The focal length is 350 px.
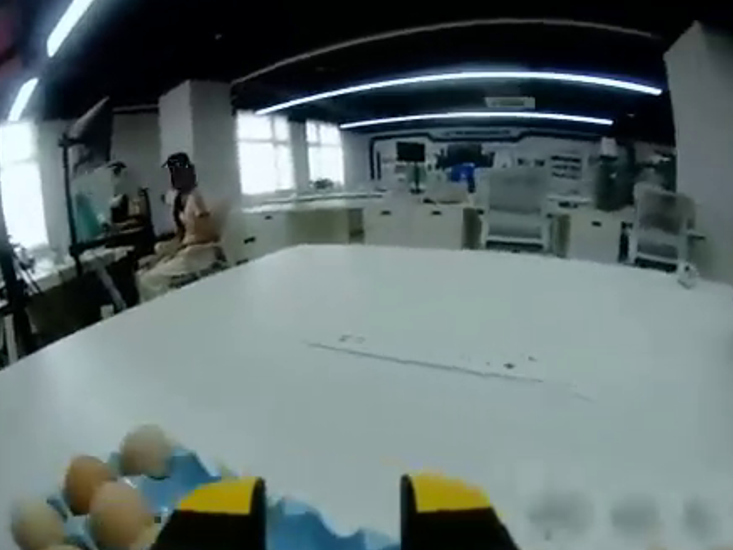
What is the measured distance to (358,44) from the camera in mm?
3437

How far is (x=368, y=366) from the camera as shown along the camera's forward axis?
356mm

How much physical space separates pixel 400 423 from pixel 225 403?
0.531 feet

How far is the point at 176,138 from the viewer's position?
364.6 cm

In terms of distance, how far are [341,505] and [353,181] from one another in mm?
6493

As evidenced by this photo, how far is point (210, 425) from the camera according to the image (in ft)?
0.855

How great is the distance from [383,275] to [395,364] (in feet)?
1.162

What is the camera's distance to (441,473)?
0.672 feet

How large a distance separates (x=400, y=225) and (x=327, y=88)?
3356mm

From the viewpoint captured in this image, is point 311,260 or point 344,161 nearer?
point 311,260

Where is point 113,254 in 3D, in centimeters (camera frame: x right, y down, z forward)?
(-146.0, -16.5, 166.8)

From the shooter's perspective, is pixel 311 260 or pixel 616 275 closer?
pixel 616 275

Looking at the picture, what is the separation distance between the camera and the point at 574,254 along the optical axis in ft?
6.904

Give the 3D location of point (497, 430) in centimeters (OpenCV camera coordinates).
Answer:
(10.5, 11.8, 24.3)

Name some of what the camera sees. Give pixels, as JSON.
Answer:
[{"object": "white tray", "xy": [707, 525]}]

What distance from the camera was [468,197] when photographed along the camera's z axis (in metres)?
2.431

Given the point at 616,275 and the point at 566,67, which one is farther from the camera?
the point at 566,67

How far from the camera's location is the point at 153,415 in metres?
0.270
